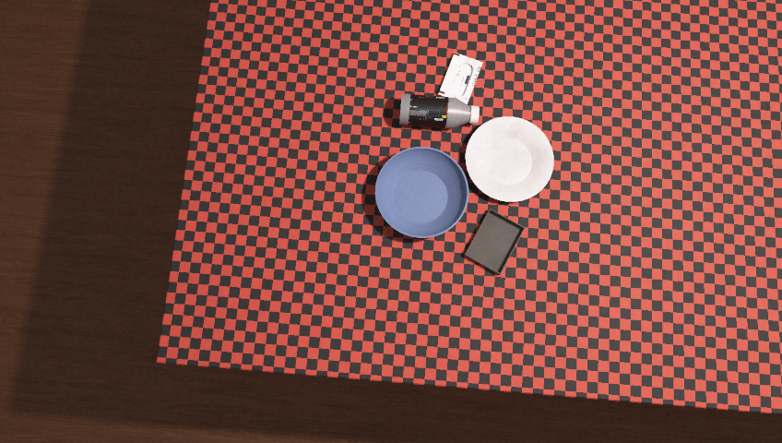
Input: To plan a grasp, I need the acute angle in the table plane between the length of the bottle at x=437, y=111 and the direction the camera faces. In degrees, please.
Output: approximately 88 degrees
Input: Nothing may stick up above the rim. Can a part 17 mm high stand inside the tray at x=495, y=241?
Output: no
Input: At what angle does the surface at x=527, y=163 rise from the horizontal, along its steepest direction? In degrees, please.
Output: approximately 3 degrees
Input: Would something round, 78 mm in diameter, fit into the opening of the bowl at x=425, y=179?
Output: yes
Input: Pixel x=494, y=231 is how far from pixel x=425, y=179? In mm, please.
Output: approximately 145 mm
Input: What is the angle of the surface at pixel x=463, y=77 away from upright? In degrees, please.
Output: approximately 89 degrees
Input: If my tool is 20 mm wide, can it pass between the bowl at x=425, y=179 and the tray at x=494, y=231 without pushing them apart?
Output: yes
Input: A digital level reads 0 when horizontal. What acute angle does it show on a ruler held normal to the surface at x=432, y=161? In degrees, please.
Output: approximately 43 degrees
